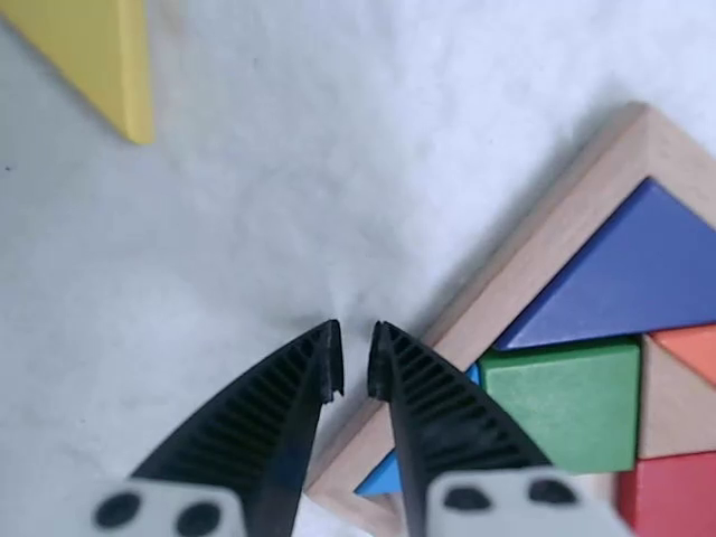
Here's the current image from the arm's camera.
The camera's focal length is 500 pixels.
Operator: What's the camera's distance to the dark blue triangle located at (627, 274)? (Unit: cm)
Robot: Approx. 10.6 centimetres.
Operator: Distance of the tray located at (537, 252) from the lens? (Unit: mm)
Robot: Approx. 107 millimetres.
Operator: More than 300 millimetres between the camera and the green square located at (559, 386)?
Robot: No.
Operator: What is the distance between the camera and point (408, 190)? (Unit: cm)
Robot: Approx. 11.5 centimetres.
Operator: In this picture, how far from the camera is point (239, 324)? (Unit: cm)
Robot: Approx. 12.7 centimetres.
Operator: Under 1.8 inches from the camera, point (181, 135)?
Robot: No.
